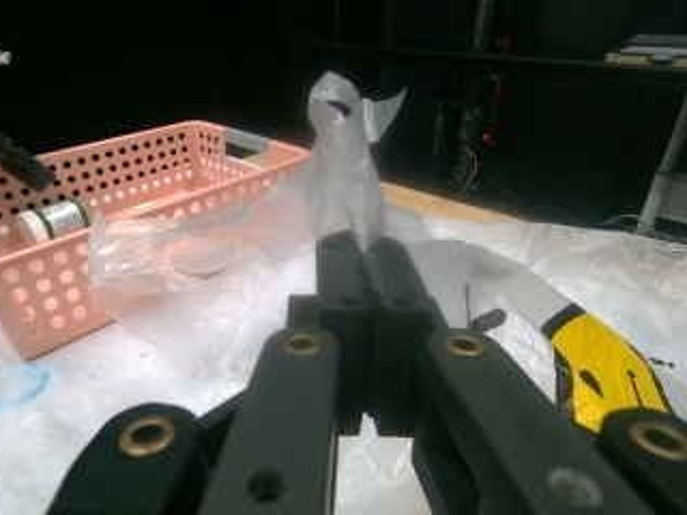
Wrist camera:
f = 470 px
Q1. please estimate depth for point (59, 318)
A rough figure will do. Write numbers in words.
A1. Three hundred fourteen millimetres.

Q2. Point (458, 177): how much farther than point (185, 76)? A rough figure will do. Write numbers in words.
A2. Eight hundred forty millimetres.

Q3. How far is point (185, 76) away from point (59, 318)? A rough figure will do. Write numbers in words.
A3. One thousand forty-two millimetres.

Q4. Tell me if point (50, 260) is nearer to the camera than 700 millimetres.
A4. Yes.

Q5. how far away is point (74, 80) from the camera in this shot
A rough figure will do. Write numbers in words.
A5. Nine hundred fifty-nine millimetres.

